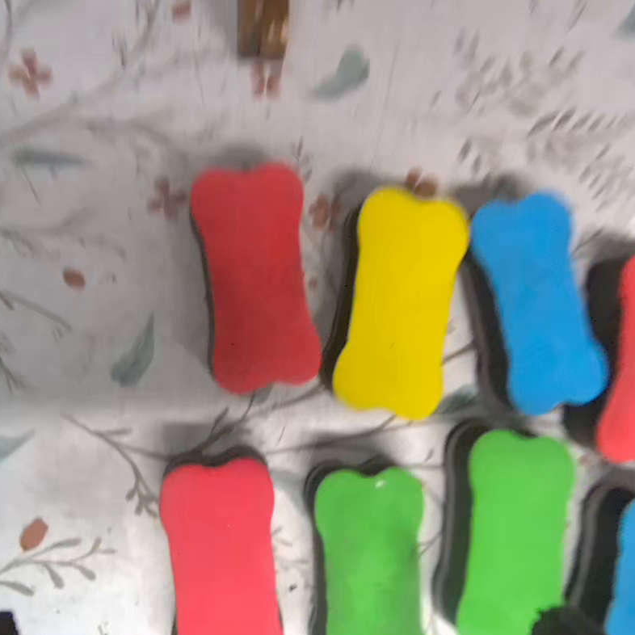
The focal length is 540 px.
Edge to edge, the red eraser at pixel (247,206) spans 3 cm.
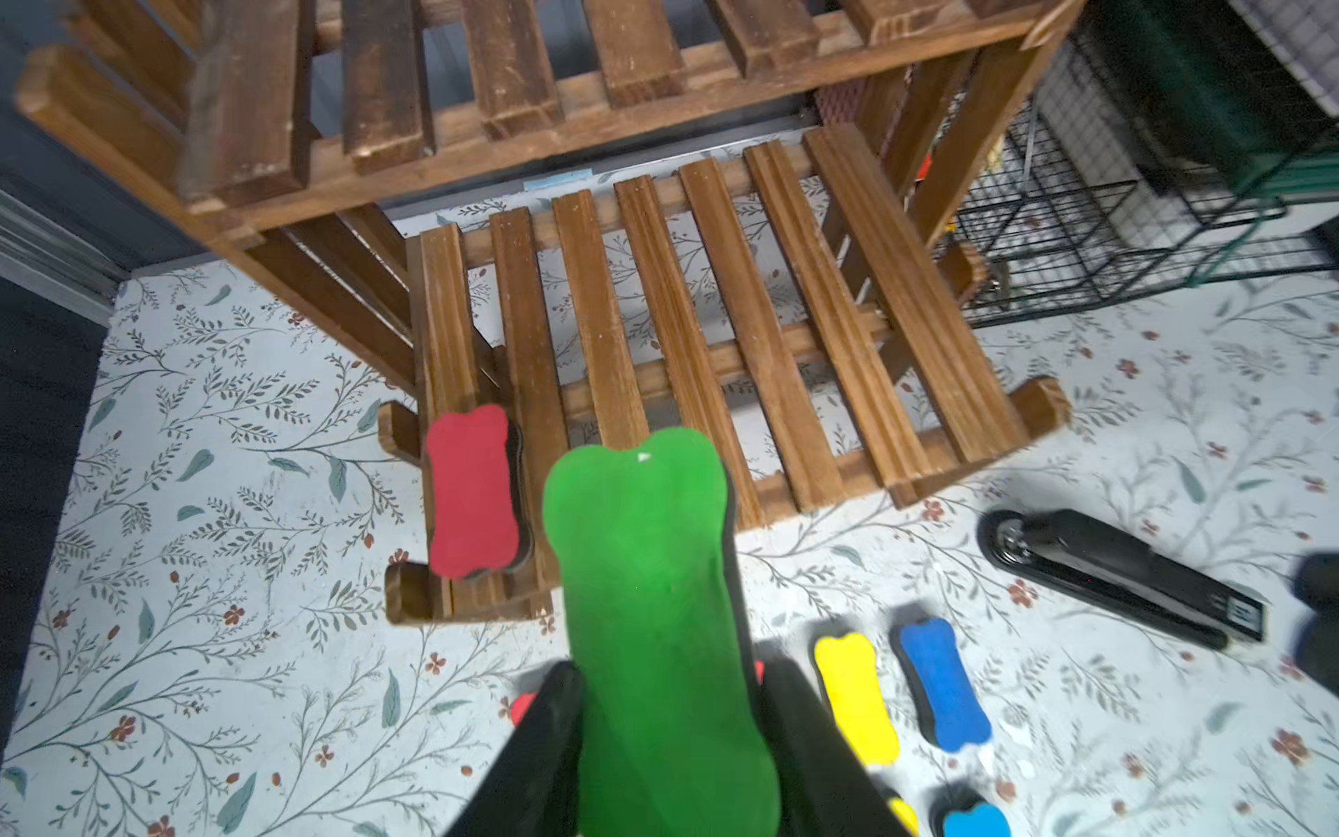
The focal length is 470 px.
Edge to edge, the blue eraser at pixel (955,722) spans 4 cm.
